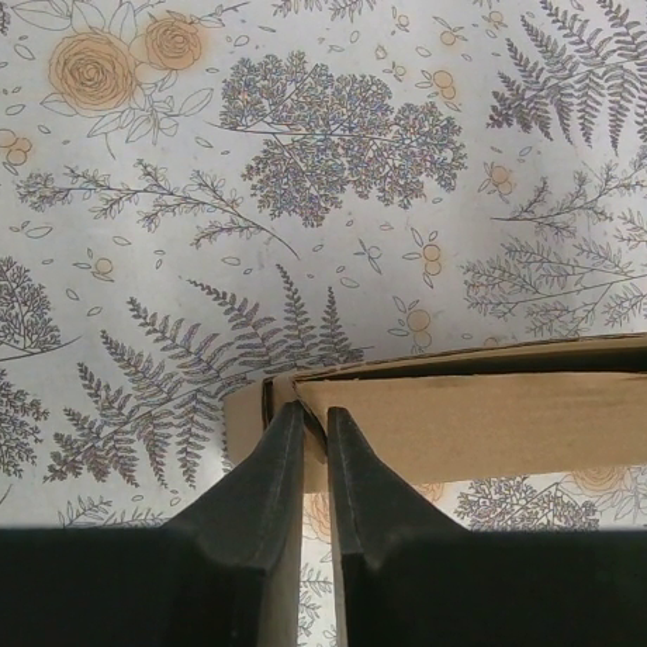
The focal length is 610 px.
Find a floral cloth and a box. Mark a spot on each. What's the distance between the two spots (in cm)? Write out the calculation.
Floral cloth: pixel (100, 207), depth ≈ 28.1 cm
Box: pixel (643, 397), depth ≈ 18.5 cm
Difference across the image ≈ 21.9 cm
Depth difference = 28.1 − 18.5 = 9.6 cm
Straight-line distance = √(difference across the image² + depth difference²) = √(21.9² + 9.6²) = 23.9 cm
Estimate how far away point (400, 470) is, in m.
0.166
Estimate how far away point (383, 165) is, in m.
0.315
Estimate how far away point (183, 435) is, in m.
0.283
